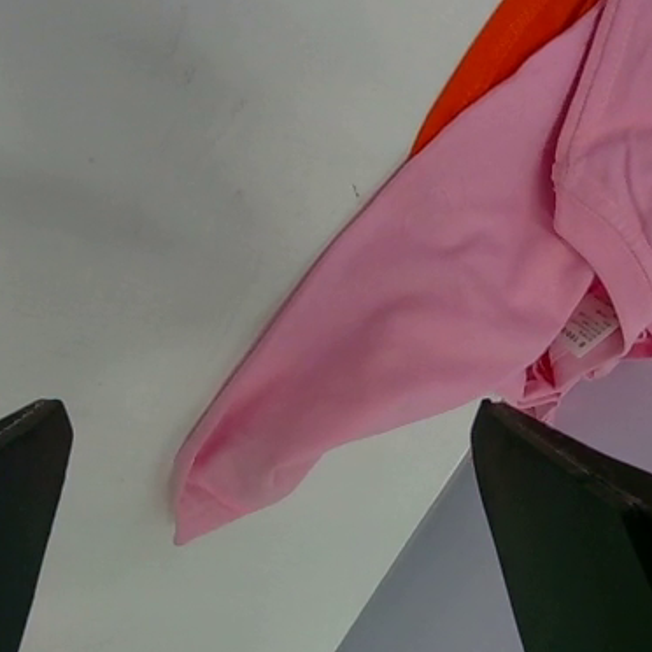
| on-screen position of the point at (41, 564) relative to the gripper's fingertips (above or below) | below |
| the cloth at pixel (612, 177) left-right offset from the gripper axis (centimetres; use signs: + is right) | 14 |
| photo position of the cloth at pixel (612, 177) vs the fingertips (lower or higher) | higher |
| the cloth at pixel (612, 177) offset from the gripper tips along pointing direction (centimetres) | 15 |
